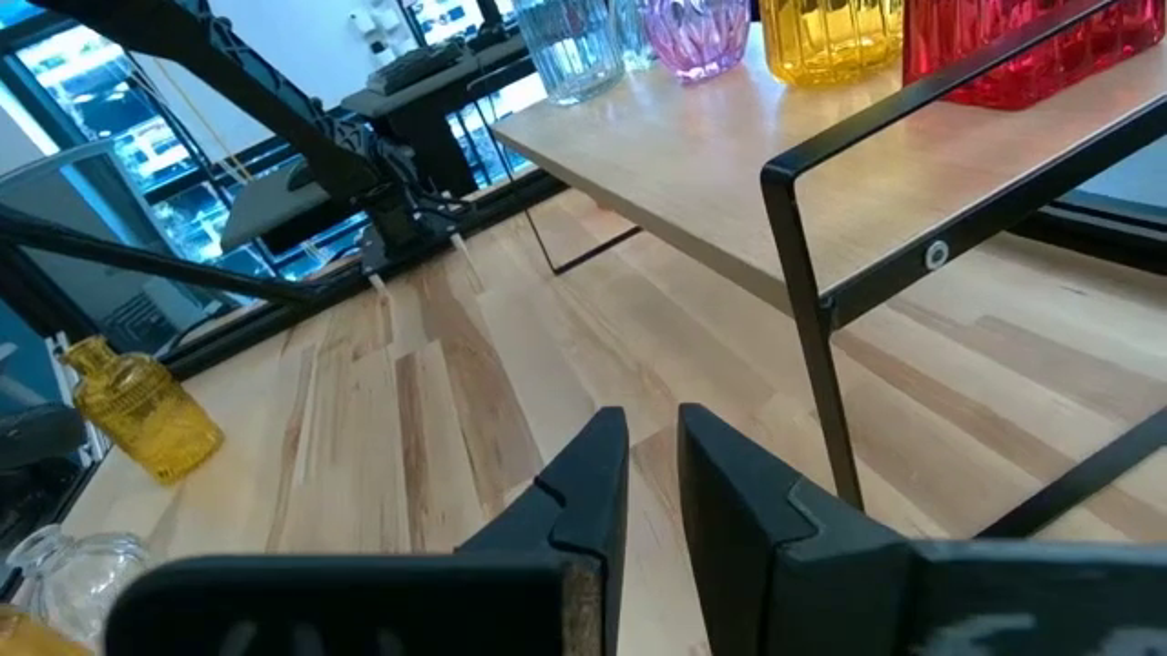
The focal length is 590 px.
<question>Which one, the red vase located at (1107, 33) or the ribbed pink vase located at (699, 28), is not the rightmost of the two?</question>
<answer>the ribbed pink vase</answer>
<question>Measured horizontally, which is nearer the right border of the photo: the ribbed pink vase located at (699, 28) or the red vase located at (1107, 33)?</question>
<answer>the red vase</answer>
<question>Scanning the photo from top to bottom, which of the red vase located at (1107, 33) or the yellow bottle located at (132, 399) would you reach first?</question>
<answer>the red vase</answer>
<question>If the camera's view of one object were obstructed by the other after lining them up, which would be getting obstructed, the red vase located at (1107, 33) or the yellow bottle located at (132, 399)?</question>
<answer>the yellow bottle</answer>
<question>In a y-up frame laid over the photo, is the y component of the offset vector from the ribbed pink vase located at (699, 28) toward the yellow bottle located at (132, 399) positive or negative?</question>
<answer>negative</answer>
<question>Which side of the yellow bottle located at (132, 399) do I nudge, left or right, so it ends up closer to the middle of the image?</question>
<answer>left</answer>
